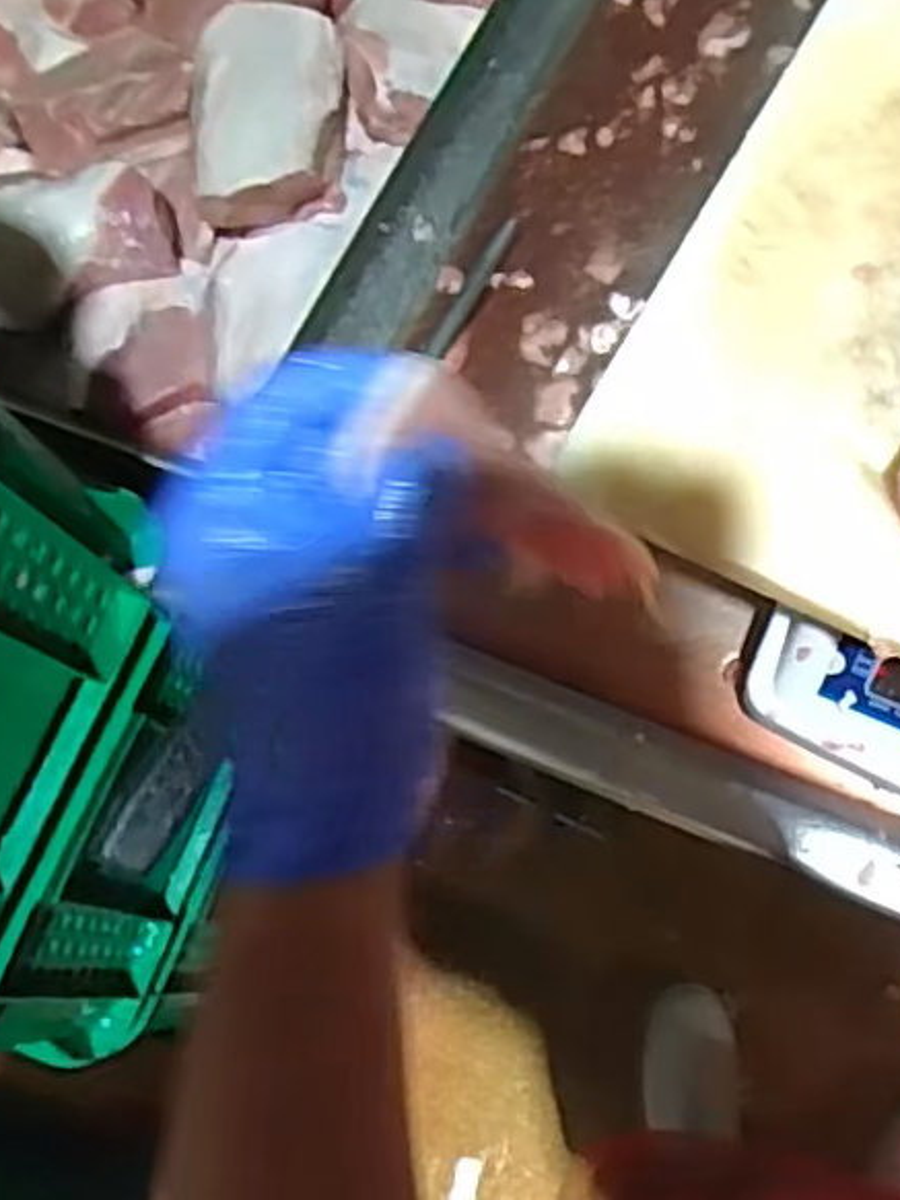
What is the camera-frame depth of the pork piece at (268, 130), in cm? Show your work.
Edges: (268, 2), (268, 227)
Real span across the view ≈ 16.8 cm
Span in the image = 227 - 2 = 225 px
Focal length ≈ 1150 px
Distance = focal length · real span / span in the image = 1150 · 16.8 / 225 = 85.9 cm
